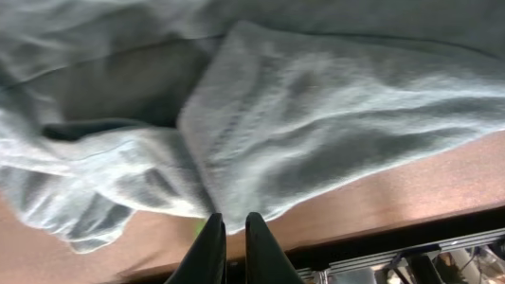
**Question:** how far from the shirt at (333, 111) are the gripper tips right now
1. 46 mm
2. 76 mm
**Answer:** 1

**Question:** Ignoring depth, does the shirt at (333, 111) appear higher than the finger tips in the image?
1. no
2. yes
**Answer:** 2

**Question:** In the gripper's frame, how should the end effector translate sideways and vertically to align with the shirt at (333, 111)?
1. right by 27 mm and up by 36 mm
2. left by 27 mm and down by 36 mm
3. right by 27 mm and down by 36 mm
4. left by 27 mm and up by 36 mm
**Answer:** 1

